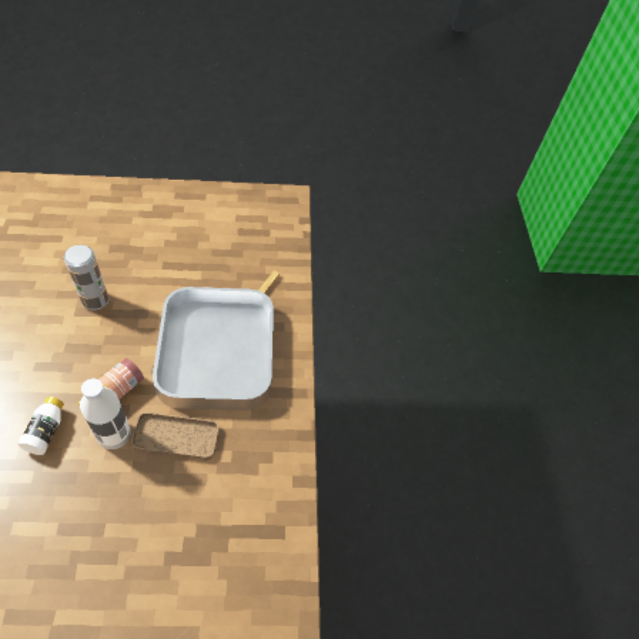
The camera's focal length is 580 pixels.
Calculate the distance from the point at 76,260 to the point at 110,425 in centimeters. 32.0 cm
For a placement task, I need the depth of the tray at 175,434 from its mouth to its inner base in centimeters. 1.1 cm
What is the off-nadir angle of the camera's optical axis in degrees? 38 degrees
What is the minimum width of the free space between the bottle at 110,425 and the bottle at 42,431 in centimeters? 6.1 cm
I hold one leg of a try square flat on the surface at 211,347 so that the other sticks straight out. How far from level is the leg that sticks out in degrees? 90 degrees
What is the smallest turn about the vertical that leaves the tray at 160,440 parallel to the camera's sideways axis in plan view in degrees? 5 degrees
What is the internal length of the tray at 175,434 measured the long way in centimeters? 13.7 cm
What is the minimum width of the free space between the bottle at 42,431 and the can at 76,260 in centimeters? 21.3 cm
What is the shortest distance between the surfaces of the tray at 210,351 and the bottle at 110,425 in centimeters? 7.0 cm
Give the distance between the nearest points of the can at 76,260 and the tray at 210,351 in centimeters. 12.0 cm
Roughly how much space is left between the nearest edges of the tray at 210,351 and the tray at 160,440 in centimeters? 2.1 cm
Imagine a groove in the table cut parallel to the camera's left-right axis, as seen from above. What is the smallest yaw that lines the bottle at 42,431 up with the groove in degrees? 79 degrees
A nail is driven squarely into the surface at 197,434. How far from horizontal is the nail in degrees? 90 degrees
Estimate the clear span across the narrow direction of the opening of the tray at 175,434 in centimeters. 6.5 cm
